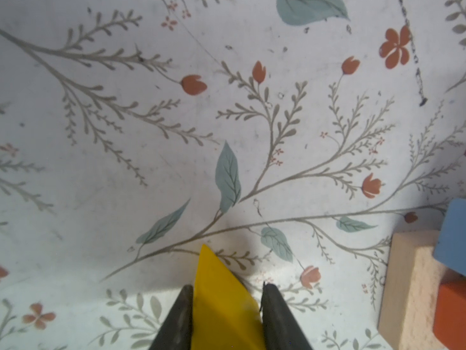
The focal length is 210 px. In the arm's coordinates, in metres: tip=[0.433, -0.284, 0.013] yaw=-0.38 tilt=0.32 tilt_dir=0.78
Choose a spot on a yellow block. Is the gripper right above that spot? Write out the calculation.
Yellow block: pixel (225, 313)
Where the gripper would land: (230, 298)
Error right in the picture ≈ -0.004 m
Error up in the picture ≈ 0.007 m, after correcting for the viewing angle (in raw pixels, the point is below the landing spot)
Picture right, in the arm's axes = (cos(yaw), sin(yaw)) = (cos(-0.38), sin(-0.38)) = (0.929, -0.371)
Picture up, in the arm's axes = (-sin(yaw), cos(yaw)) = (0.371, 0.929)
Move = error right × picture right + error up × picture up = -0.004 × (0.929, -0.371) + 0.007 × (0.371, 0.929) = (-0.001, 0.008) m
Target = tip + move = (0.433, -0.284) + (-0.001, 0.008) = (0.432, -0.276) m
Length of the move = √((-0.001)² + 0.008²) = 0.008 m
Lined up (within 0.02 m)? 0.008 < 0.02, so yes
